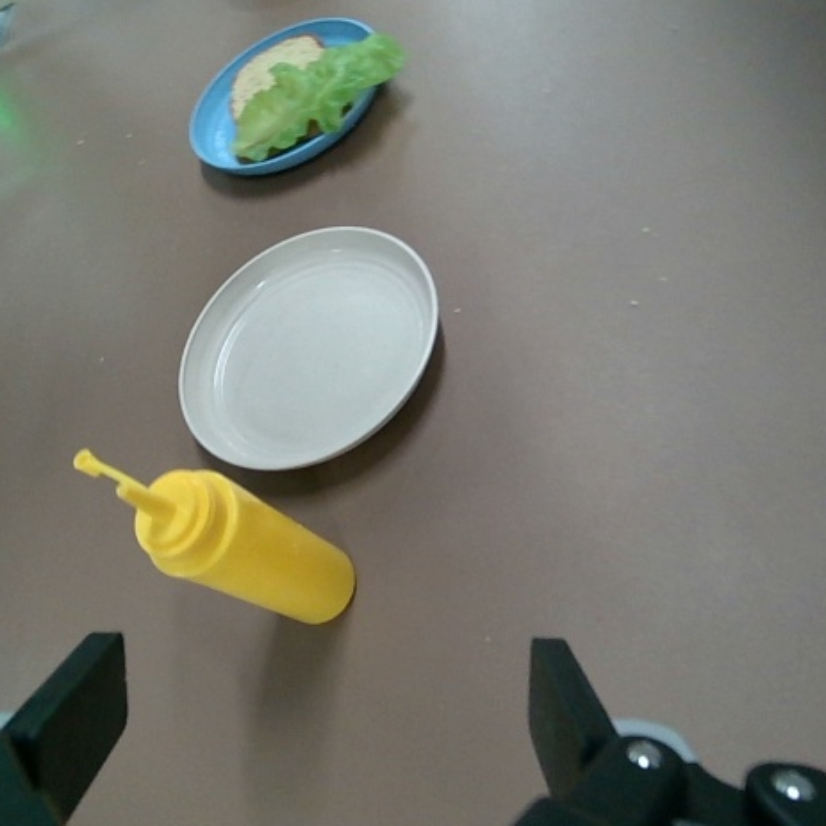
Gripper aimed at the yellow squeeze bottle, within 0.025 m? no
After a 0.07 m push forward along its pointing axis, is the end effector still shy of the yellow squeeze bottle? yes
